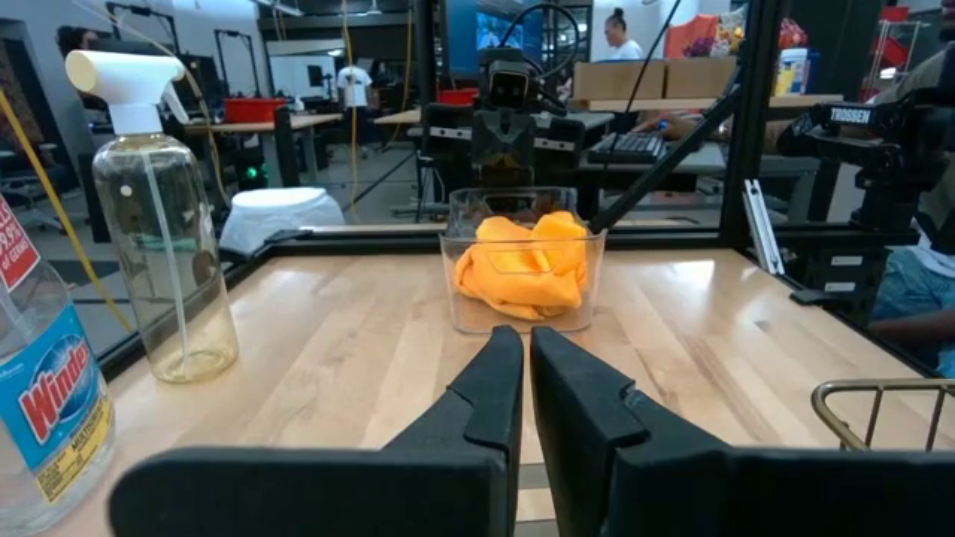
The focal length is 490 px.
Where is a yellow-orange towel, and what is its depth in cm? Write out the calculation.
Location: (525, 276)
Endpoints: (455, 266), (585, 266)
Apparent size = 585 - 455 = 130 px
Real size ≈ 14.5 cm
Distance = focal length * real size / apparent size = 490 * 14.5 / 130 = 54.7 cm
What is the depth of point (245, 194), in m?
2.676
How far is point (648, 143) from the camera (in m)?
1.277
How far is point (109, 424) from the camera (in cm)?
33.3
